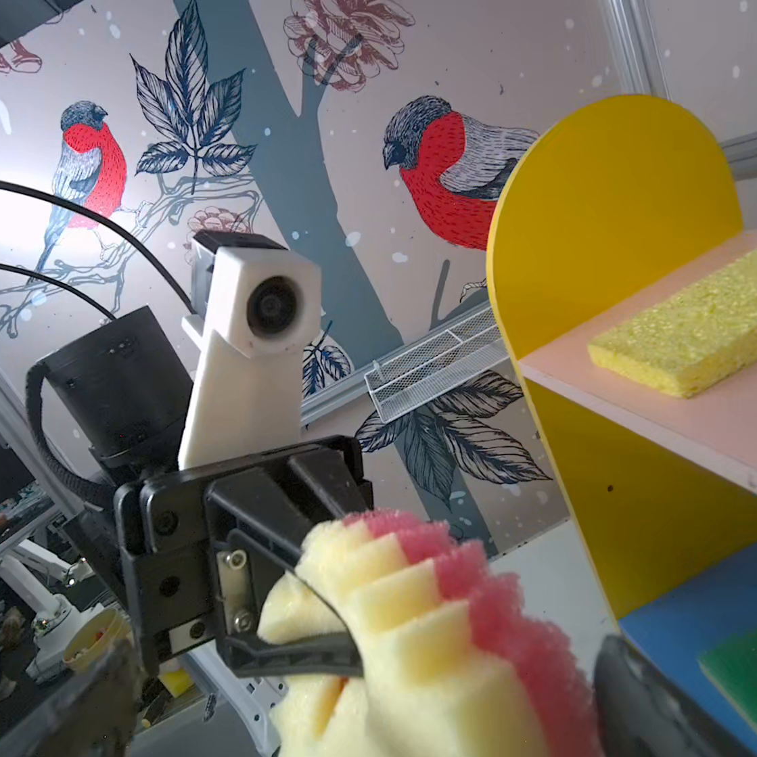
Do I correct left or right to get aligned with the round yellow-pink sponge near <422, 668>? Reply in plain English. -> With the gripper as reference, the round yellow-pink sponge near <422, 668> sits to the right.
